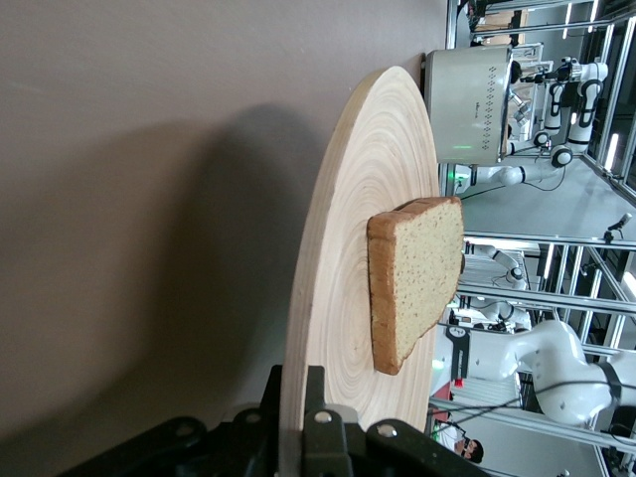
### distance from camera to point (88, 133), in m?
about 0.129 m

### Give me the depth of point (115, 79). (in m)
about 0.137 m

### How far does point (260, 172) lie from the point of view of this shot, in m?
about 0.234 m

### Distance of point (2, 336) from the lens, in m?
about 0.109 m

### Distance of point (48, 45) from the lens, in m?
about 0.115 m

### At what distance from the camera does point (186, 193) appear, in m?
about 0.176 m

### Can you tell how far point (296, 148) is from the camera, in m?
about 0.279 m

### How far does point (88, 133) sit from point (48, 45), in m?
about 0.027 m

